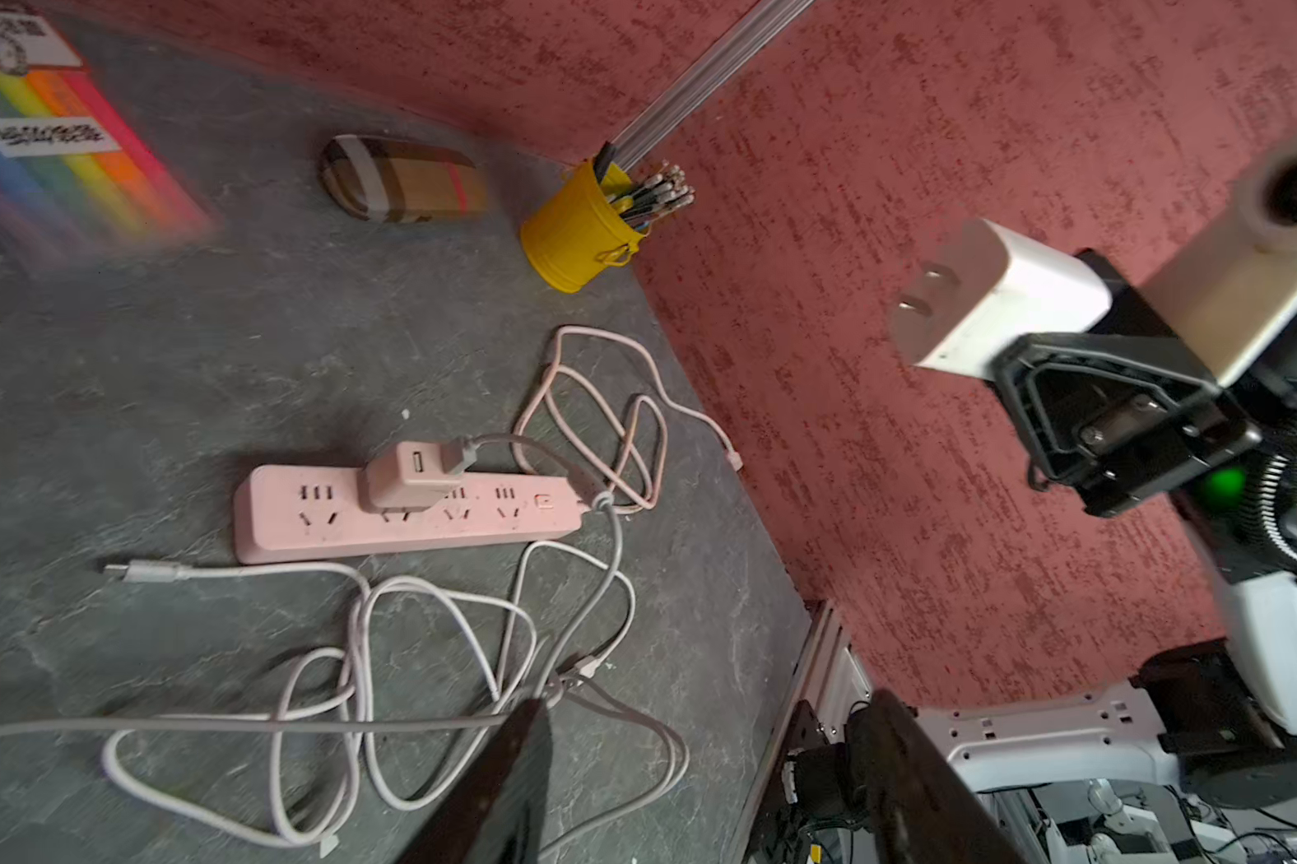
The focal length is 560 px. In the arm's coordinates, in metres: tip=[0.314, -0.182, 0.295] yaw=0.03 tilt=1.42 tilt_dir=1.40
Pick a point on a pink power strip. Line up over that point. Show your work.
Pink power strip: pixel (303, 517)
Spot straight below the gripper: below the image
Gap right in the image ≈ -0.029 m
Gap up in the image ≈ 0.149 m
Image right, in the arm's axes = (cos(yaw), sin(yaw)) = (cos(0.03), sin(0.03)) = (1.000, 0.030)
Image up, in the arm's axes = (-sin(yaw), cos(yaw)) = (-0.030, 1.000)
Move = gap right × image right + gap up × image up = -0.029 × (1.000, 0.030) + 0.149 × (-0.030, 1.000) = (-0.033, 0.148) m
Target = tip + move = (0.314, -0.182) + (-0.033, 0.148) = (0.281, -0.034) m
Distance to move = √((-0.033)² + 0.148²) = 0.152 m
Lined up before the move (within 0.02 m)? 0.152 ≥ 0.02, so no
